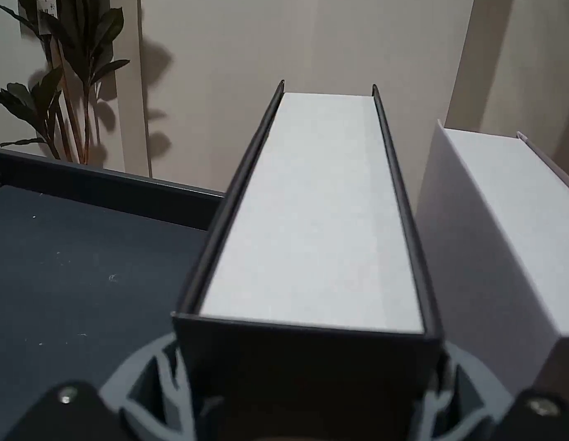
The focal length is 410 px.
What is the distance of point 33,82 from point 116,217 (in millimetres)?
1634

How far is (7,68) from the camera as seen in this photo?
192.2 centimetres

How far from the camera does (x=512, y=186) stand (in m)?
0.144

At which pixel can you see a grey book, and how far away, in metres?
(543, 249), 0.108 metres

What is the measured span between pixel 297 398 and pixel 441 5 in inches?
54.14

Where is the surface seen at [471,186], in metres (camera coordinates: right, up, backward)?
(0.070, 0.013, -0.145)

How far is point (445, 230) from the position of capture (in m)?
0.171

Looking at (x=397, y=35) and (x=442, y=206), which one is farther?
(x=397, y=35)

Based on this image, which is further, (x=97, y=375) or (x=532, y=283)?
(x=97, y=375)

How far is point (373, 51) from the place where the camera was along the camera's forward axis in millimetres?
1286

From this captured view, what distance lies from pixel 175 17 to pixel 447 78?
1106mm

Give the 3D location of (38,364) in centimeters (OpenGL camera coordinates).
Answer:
(-20.4, -11.9, -31.9)

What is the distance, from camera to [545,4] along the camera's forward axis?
1219 mm

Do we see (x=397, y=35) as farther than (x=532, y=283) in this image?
Yes

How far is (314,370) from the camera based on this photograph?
78 millimetres

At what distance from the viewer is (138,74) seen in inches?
67.89

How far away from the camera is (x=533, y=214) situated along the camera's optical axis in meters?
0.127

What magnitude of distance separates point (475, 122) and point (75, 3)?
1575mm
